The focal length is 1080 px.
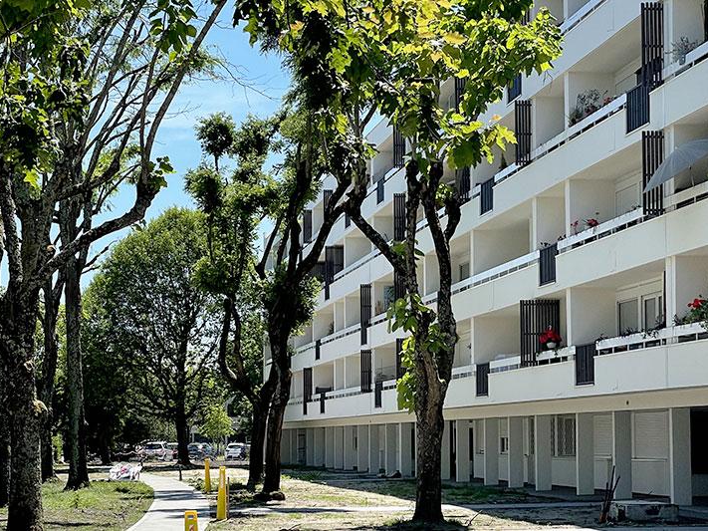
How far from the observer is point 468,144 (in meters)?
9.45

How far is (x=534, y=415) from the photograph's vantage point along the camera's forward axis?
32.4 m

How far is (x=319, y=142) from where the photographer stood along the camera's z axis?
2704 centimetres

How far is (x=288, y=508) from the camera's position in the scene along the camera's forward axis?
2731cm

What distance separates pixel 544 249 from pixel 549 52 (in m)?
13.2

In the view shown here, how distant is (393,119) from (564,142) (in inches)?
736

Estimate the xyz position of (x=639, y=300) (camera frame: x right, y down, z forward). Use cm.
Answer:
(704, 86, 2672)

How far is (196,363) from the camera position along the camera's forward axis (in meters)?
63.7

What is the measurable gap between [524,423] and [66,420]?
40805 mm

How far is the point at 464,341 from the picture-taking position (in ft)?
125

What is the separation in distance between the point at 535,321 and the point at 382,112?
66.5ft

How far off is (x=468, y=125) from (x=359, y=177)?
480 inches

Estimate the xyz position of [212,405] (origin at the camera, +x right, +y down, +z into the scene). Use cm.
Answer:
(-847, 841, 6468)

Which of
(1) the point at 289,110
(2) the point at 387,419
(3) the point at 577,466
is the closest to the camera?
(3) the point at 577,466

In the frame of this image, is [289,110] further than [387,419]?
No

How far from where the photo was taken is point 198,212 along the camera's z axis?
3639 centimetres

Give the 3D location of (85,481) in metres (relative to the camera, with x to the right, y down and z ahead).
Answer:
(-8.61, 6.92, 34.55)

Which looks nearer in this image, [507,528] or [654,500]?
[507,528]

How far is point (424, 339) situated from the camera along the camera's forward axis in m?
21.3

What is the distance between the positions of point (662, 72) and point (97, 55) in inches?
464

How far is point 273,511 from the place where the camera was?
2617cm

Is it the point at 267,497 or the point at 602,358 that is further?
the point at 267,497

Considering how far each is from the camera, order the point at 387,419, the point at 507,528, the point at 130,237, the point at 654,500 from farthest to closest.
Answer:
the point at 130,237 → the point at 387,419 → the point at 654,500 → the point at 507,528
